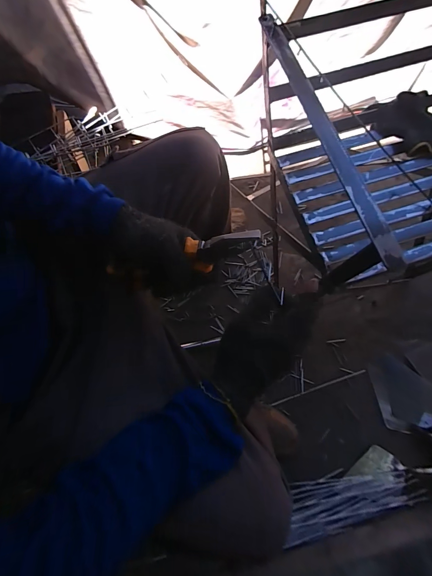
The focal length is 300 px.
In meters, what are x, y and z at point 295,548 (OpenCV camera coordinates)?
(0.167, 0.572, 0.779)

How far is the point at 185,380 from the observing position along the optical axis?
0.39 meters

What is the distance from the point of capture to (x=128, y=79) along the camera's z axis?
84.5cm

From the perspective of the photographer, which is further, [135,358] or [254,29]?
[254,29]

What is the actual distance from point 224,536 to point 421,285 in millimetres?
872

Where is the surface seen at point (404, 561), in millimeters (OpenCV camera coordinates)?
(372, 544, 735)

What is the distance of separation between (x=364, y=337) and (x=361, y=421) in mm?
215

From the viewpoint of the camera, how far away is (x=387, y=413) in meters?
0.88

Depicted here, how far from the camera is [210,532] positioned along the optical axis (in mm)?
364

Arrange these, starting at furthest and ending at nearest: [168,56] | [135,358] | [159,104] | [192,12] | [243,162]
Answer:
[243,162], [159,104], [168,56], [192,12], [135,358]

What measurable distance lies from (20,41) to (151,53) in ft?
1.18

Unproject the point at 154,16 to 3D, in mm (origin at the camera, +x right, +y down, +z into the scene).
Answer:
(-174, -766, 736)

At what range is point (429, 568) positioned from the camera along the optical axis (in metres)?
0.72

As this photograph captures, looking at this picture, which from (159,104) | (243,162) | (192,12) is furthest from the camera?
(243,162)

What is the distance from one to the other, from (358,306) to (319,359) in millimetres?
191

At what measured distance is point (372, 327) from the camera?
924 mm

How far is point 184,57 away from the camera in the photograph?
0.78 meters

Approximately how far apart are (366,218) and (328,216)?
0.18 m

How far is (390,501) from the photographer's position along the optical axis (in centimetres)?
84.4

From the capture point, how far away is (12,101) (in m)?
0.89

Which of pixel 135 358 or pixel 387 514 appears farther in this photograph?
pixel 387 514

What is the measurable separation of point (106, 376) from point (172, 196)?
26.5 cm

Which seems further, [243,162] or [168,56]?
[243,162]
